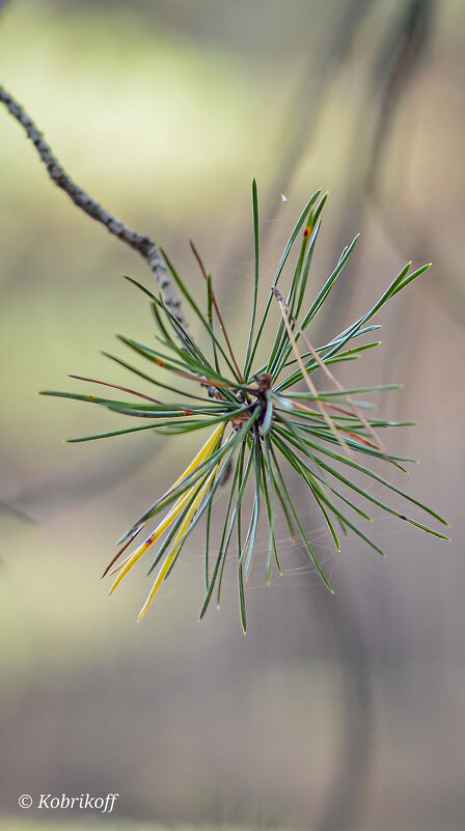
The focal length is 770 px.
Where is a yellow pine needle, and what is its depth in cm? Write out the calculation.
Position in the image: (172, 511)
Opposite edges: (112, 592), (222, 424)
Span in the image = sqrt((222 - 112)^2 + (592 - 424)^2) = 201 px
Actual span: about 4.3 cm
Depth = focal length * actual span / span in the image = 770 * 4.3 / 201 = 16.5 cm
